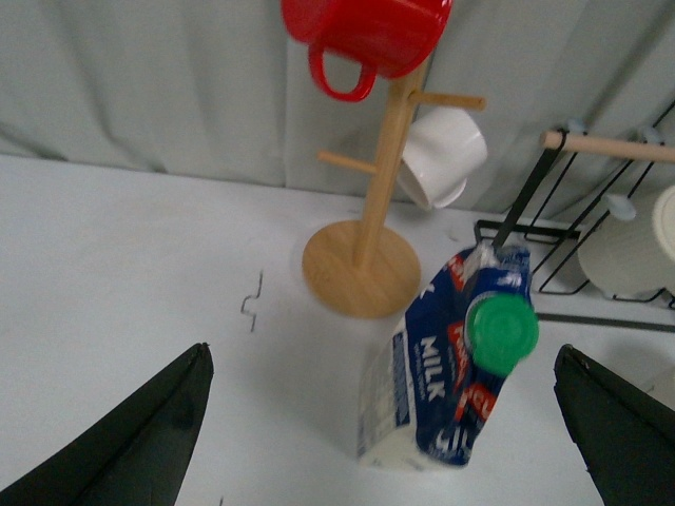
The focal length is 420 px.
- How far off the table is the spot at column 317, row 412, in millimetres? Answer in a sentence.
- It's 0 mm up.
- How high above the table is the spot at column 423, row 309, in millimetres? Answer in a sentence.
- Its height is 126 mm.
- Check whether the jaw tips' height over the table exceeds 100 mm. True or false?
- True
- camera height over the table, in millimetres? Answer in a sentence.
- It's 356 mm up.
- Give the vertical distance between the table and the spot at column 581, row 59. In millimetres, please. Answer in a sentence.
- Its height is 205 mm.
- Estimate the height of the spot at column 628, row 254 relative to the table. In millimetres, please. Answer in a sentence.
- It's 118 mm up.
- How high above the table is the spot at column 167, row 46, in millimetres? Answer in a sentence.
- It's 177 mm up.
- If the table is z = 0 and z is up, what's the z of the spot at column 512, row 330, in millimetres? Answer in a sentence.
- It's 202 mm up.
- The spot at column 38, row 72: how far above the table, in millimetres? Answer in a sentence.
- It's 133 mm up.
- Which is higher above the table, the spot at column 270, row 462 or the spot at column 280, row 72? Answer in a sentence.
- It's the spot at column 280, row 72.
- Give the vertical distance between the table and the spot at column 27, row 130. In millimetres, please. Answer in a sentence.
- Its height is 48 mm.
